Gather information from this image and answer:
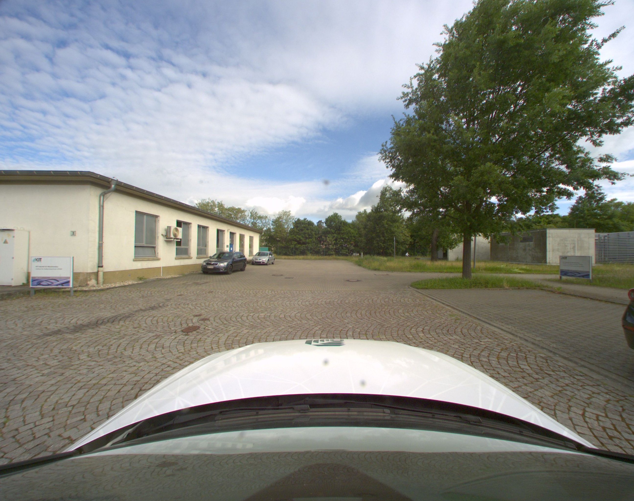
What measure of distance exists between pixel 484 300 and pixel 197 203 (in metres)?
61.9

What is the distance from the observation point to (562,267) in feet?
36.9

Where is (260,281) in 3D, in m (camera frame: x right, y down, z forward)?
(-3.19, 1.68, 12.40)

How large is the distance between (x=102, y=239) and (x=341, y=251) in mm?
50397

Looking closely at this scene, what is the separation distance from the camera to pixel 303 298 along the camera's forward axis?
297 inches

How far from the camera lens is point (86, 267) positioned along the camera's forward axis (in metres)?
9.02

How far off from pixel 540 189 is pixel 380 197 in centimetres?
633

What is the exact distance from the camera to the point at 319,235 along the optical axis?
61892 mm

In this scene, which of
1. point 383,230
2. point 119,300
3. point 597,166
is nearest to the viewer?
point 119,300

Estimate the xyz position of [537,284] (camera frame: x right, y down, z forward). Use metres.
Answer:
(8.26, 1.36, 9.09)

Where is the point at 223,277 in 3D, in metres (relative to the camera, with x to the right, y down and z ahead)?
(-5.72, 1.61, 13.81)

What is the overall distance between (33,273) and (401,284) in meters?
14.7

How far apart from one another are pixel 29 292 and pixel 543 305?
51.1 ft

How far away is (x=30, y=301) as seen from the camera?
6.94 meters

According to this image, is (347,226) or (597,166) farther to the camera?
(347,226)

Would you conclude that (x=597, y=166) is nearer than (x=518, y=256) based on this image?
Yes

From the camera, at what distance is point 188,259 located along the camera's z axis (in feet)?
50.8

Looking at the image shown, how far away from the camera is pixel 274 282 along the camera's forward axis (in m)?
11.9

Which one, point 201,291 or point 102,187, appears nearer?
point 201,291

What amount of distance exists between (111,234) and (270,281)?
698 centimetres

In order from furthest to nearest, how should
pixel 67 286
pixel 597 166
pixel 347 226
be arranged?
pixel 347 226 > pixel 597 166 > pixel 67 286

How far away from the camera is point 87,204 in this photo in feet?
29.7

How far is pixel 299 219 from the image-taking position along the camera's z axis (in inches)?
2413
